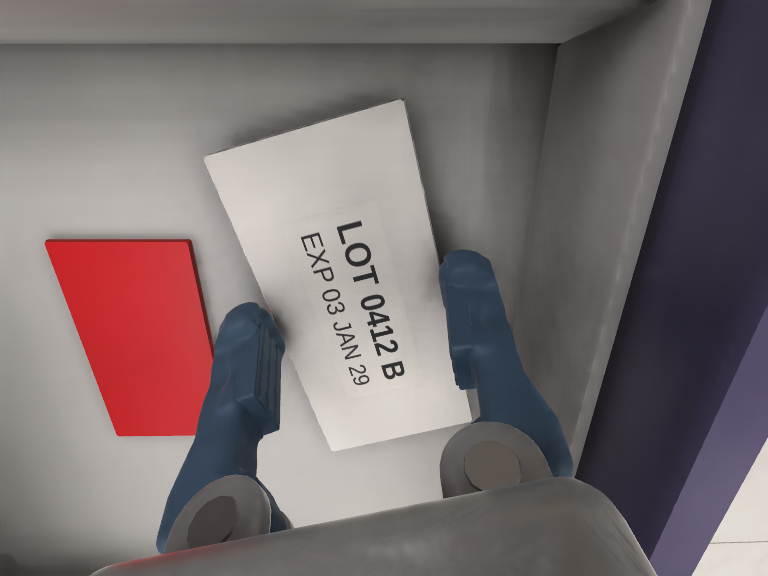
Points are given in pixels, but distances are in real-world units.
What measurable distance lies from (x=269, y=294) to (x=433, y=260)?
0.056 metres

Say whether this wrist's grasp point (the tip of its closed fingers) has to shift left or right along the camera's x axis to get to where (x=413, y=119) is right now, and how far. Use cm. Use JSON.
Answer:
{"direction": "right", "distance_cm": 1.8}

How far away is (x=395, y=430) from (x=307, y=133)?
0.372 feet

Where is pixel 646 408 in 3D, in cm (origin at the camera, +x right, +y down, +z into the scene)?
(6.1, 2.8, 8.3)

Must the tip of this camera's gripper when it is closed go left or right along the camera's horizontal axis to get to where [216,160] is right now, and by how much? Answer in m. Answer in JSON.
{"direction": "left", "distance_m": 0.039}

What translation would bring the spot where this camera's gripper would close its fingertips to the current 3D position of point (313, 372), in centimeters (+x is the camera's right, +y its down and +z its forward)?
(-1.7, 2.6, 1.1)

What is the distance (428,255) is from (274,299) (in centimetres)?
5.4

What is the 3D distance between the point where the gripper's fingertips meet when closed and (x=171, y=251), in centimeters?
6.9

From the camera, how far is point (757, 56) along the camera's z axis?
0.058 m

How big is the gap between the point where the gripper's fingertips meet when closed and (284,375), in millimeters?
55

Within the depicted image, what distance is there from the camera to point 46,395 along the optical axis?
154 mm

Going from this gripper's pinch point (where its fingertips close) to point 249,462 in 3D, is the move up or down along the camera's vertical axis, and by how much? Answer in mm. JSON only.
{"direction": "down", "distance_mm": 35}

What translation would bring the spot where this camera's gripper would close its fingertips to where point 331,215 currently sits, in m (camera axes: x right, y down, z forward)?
(-0.007, -0.028, -0.012)

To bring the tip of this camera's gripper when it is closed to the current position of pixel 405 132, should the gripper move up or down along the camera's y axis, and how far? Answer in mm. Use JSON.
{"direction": "up", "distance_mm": 50}

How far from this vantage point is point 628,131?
7.8 centimetres

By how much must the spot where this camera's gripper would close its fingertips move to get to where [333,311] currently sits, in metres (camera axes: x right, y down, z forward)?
(-0.008, 0.002, 0.001)

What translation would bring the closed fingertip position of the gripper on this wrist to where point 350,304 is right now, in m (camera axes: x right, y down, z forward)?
(-0.003, 0.000, 0.000)

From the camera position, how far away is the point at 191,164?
11.9cm

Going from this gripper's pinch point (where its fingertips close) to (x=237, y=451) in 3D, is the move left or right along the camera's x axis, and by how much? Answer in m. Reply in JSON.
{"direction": "left", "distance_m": 0.024}

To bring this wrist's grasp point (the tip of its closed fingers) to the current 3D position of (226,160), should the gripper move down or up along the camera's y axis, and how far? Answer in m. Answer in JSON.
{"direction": "up", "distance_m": 0.042}
